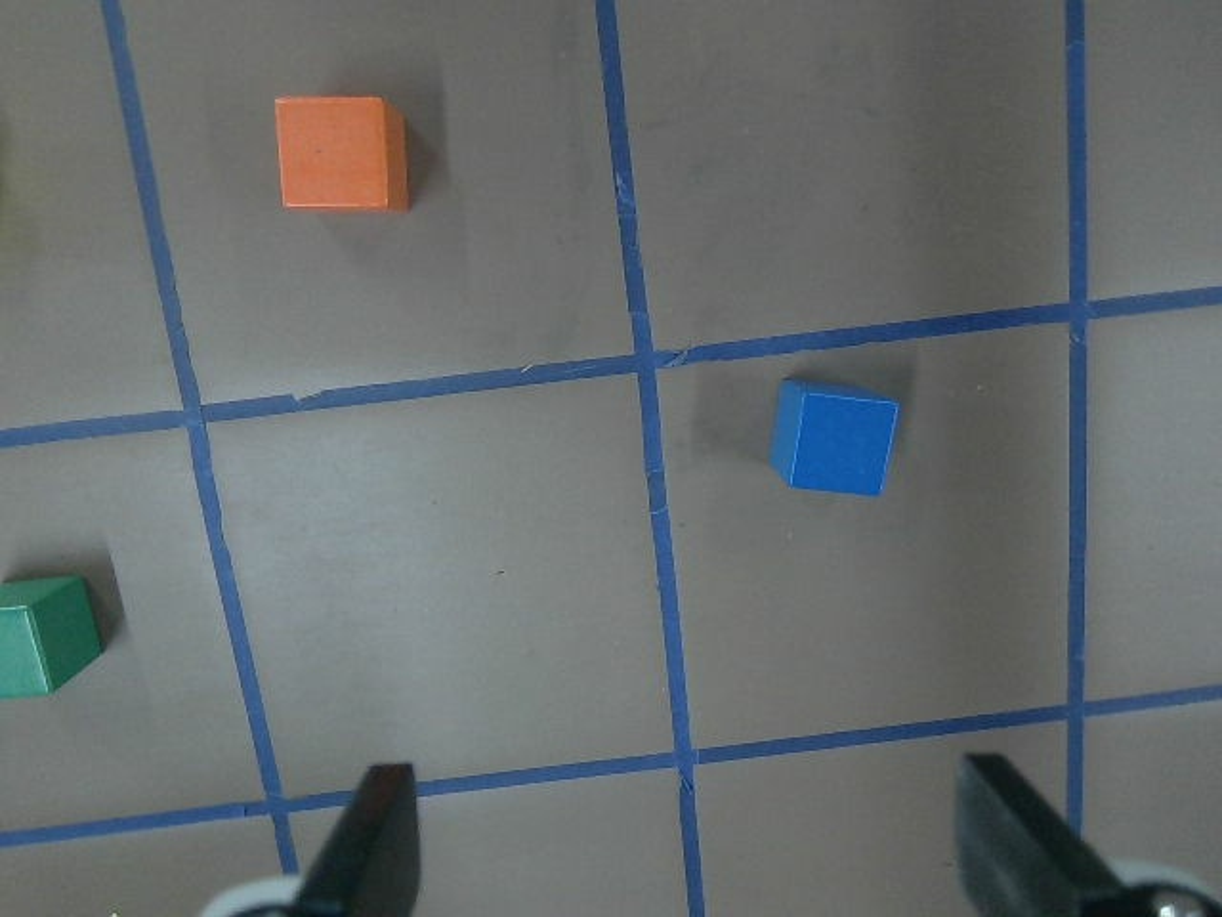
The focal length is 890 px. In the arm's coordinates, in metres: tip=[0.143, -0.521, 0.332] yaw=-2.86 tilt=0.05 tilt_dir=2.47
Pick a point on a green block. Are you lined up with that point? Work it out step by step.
Green block: pixel (48, 631)
Where the gripper would land: (620, 471)
Gap right in the image ~ -0.304 m
Gap up in the image ~ -0.071 m
Image right, in the arm's axes = (cos(yaw), sin(yaw)) = (cos(-2.86), sin(-2.86)) = (-0.961, -0.278)
Image up, in the arm's axes = (-sin(yaw), cos(yaw)) = (0.278, -0.961)
Move = gap right * image right + gap up * image up = -0.304 * (-0.961, -0.278) + (-0.071) * (0.278, -0.961) = (0.272, 0.153) m
New position = tip + move = (0.143, -0.521) + (0.272, 0.153) = (0.415, -0.368) m
Distance to move = sqrt(0.272**2 + 0.153**2) = 0.312 m
Lined up (within 0.02 m)? 0.312 >= 0.02, so no
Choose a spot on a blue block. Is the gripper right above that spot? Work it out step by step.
Blue block: pixel (833, 434)
Where the gripper would land: (620, 471)
Gap right in the image ~ 0.106 m
Gap up in the image ~ 0.025 m
Image right, in the arm's axes = (cos(yaw), sin(yaw)) = (cos(-2.86), sin(-2.86)) = (-0.961, -0.278)
Image up, in the arm's axes = (-sin(yaw), cos(yaw)) = (0.278, -0.961)
Move = gap right * image right + gap up * image up = 0.106 * (-0.961, -0.278) + 0.025 * (0.278, -0.961) = (-0.095, -0.053) m
New position = tip + move = (0.143, -0.521) + (-0.095, -0.053) = (0.048, -0.574) m
Distance to move = sqrt((-0.095)**2 + (-0.053)**2) = 0.109 m
Lined up (within 0.02 m)? 0.109 >= 0.02, so no
